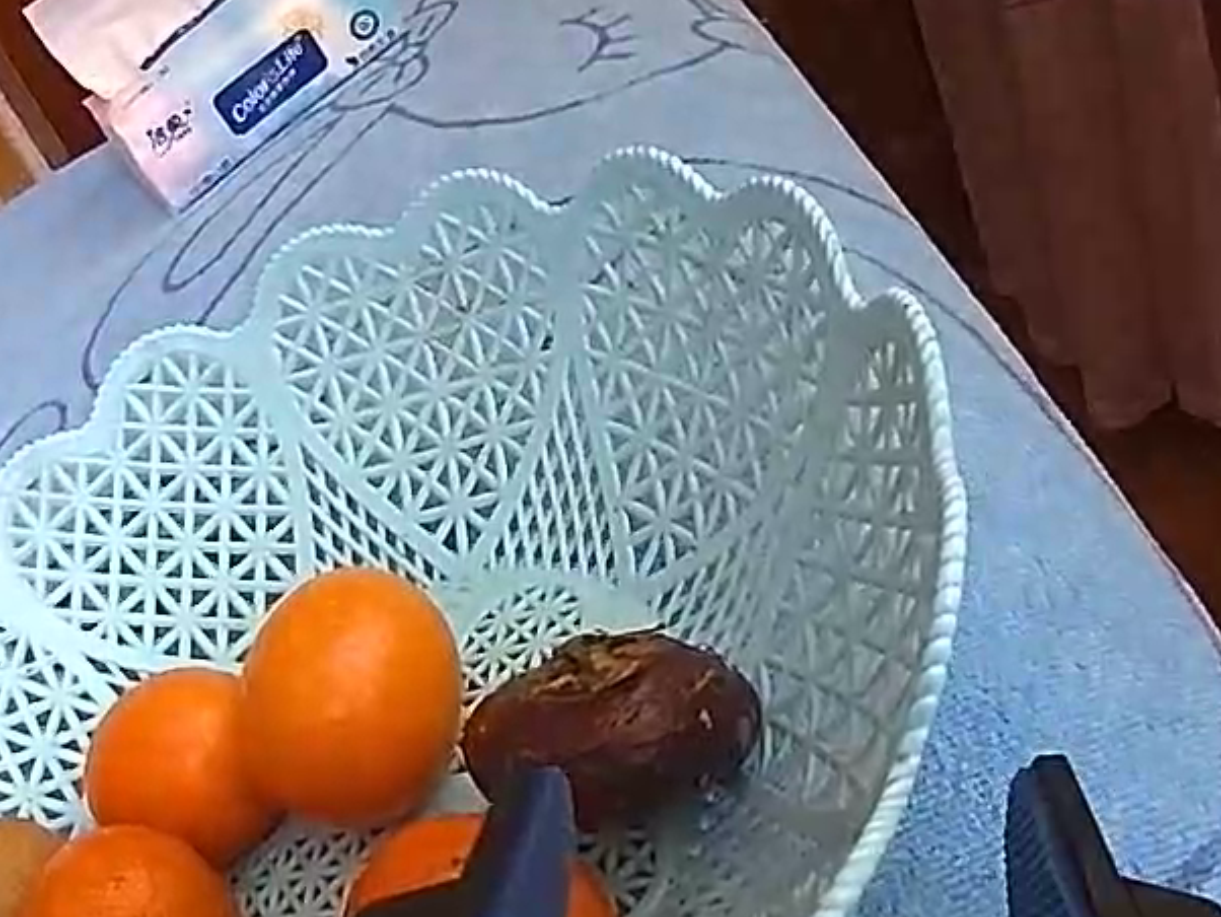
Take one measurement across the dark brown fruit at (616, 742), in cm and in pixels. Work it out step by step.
Actual size ≈ 2.6 cm
Edge pixels: (572, 640), (648, 815)
Size in the image = sqrt((648 - 572)^2 + (815 - 640)^2) = 191 px
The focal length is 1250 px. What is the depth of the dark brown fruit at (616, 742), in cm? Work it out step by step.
Depth = focal length * actual size / size in the image = 1250 * 2.6 / 191 = 17.0 cm
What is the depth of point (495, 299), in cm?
24.3
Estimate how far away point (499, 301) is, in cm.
24.3
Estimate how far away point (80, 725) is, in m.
0.222
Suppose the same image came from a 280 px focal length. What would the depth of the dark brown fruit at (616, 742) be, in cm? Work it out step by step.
Depth = focal length * actual size / size in the image = 280 * 2.6 / 191 = 3.8 cm
